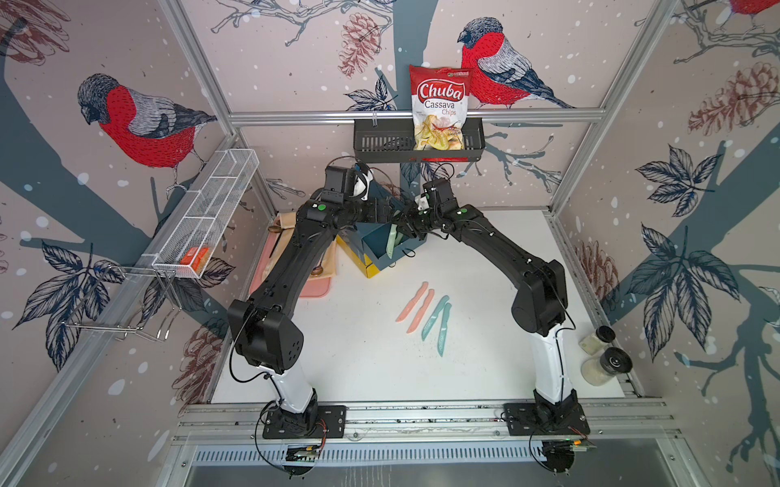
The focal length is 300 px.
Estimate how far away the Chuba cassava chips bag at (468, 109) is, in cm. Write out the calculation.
True size: about 22.4 cm
Edge pixels: (464, 149), (472, 69)
Apparent size = sqrt((472 - 464)^2 + (149 - 69)^2) = 80 px
Depth = focal length * true size / apparent size = 300 * 22.4 / 80 = 84.0 cm
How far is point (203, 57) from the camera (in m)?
0.809
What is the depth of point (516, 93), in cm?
93.6
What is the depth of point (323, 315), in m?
0.951
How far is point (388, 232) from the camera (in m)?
0.857
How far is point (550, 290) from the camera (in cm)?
58.8
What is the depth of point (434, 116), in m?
0.845
